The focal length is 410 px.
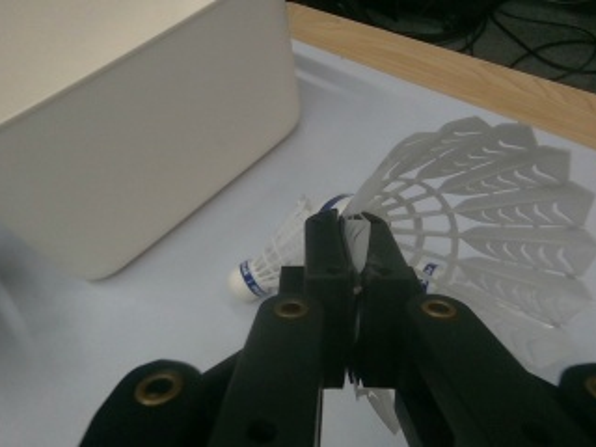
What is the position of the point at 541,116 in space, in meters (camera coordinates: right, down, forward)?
(0.227, -0.100, 0.374)

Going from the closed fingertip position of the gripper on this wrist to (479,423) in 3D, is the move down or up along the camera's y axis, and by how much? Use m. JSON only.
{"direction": "down", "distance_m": 0.017}

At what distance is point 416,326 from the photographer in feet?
0.22

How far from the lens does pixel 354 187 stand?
331mm

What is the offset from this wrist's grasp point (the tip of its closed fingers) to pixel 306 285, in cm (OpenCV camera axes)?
(-0.8, 0.6, -3.1)

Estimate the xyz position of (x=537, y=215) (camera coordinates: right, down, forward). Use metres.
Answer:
(0.081, -0.003, 0.136)

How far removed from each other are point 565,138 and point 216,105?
27.7 cm

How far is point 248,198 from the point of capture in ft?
1.12

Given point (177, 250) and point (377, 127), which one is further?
point (377, 127)

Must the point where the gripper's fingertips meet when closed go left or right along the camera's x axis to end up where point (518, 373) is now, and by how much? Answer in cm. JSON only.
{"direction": "right", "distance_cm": 2.1}

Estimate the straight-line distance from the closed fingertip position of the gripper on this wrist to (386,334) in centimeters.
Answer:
3.9

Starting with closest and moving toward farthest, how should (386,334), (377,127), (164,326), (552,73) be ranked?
(386,334) < (164,326) < (377,127) < (552,73)

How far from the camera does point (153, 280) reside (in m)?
0.31

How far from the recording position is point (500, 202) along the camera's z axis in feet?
0.47

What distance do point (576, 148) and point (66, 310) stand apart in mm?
414

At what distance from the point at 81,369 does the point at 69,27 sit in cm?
28.8

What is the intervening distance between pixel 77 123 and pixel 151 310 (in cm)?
13.7

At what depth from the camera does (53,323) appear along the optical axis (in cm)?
29.6

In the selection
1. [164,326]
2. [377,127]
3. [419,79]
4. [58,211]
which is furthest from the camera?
[419,79]

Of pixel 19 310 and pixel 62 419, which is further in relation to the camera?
pixel 19 310

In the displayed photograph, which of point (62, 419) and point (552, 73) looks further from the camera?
point (552, 73)

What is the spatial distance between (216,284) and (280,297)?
227 millimetres

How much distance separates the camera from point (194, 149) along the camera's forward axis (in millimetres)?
293

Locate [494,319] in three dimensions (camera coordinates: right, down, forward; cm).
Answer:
(7.4, 3.6, 15.0)

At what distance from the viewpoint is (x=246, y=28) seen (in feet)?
0.89

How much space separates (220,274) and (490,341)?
253 mm

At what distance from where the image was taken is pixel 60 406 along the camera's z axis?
0.849ft
